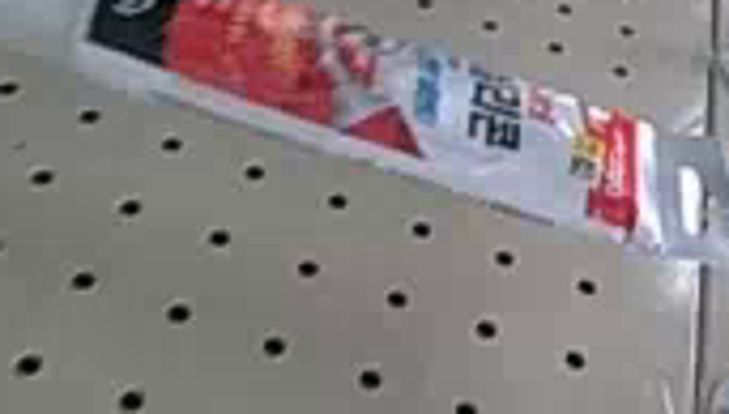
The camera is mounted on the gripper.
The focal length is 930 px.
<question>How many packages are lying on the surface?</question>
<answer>Just one.</answer>
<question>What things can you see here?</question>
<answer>I can see a long, narrow plastic package with printing on it, lying on a light grey surface dotted with small dark holes.</answer>
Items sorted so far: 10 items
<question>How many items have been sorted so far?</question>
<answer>So far, 10 items have been sorted.</answer>
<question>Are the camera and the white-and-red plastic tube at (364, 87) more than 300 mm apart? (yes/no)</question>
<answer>No.</answer>
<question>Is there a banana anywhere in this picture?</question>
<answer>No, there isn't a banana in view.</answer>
